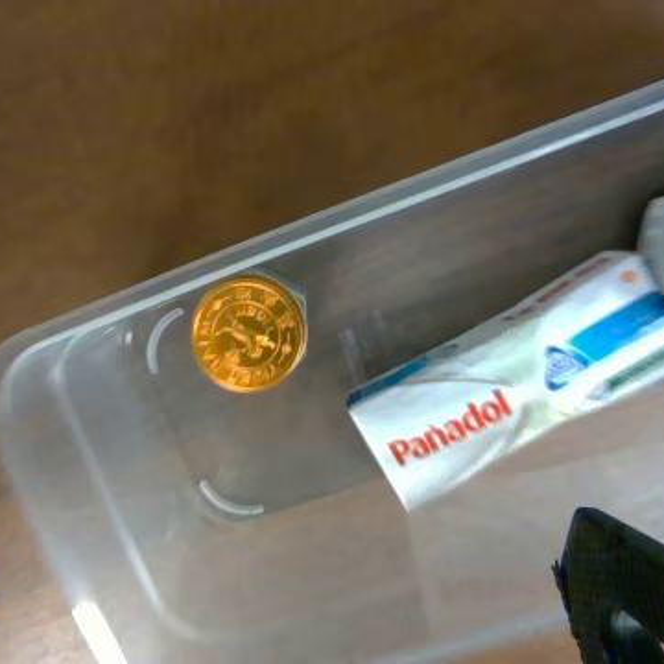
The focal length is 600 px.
Which direction along the image's vertical axis must the gripper shift to point at the container near (238, 552)? Use a full sentence.
In the camera picture, the vertical way to aim at the container near (238, 552) is down.
Relative distance to fingertips: is the white toothpaste box near (583, 343) or the small gold-lidded jar near (248, 316) closer? Use a full sentence.
Of the small gold-lidded jar near (248, 316) and the white toothpaste box near (583, 343), the fingertips are closer to the small gold-lidded jar.
Along the viewing direction, how far away is the container near (238, 552)? Use a full sentence.
Along the camera's viewing axis, the container near (238, 552) is 28.4 cm out.
Should the TCP slide left or right to align with the container near (238, 552)? Use a full sentence.
In the photo, the container near (238, 552) is found to the left of the gripper.
